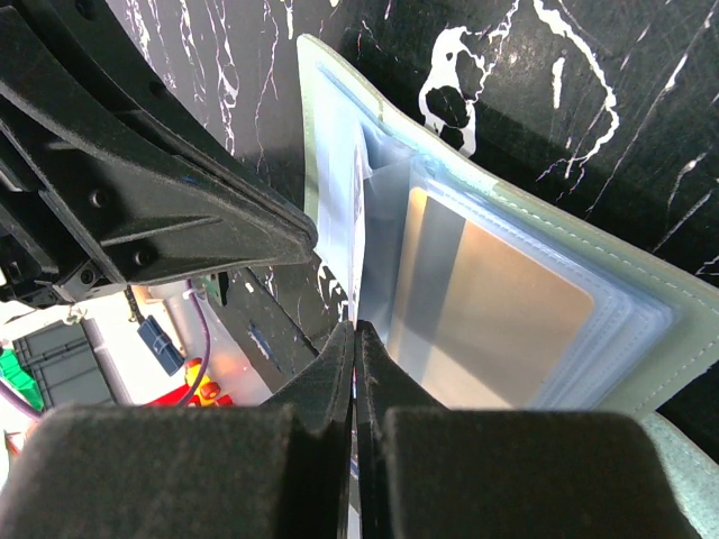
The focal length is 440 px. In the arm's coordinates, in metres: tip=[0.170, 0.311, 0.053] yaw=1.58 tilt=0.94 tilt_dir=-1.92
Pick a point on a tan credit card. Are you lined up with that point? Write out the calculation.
Tan credit card: pixel (485, 317)
Spot straight below the gripper: (424, 297)
Gap right in the picture ≈ 0.028 m
Gap up in the picture ≈ 0.008 m (measured in the arm's xy plane; from this camera angle, the point appears below the landing spot)
Picture right, in the arm's axes = (cos(yaw), sin(yaw)) = (cos(1.58), sin(1.58)) = (-0.009, 1.000)
Picture up, in the arm's axes = (-sin(yaw), cos(yaw)) = (-1.000, -0.009)
Move = gap right × picture right + gap up × picture up = 0.028 × (-0.009, 1.000) + 0.008 × (-1.000, -0.009) = (-0.008, 0.028) m
New position = tip + move = (0.170, 0.311) + (-0.008, 0.028) = (0.162, 0.339) m
Length of the move = √((-0.008)² + 0.028²) = 0.029 m
Lined up (within 0.02 m)? 0.029 ≥ 0.02, so no
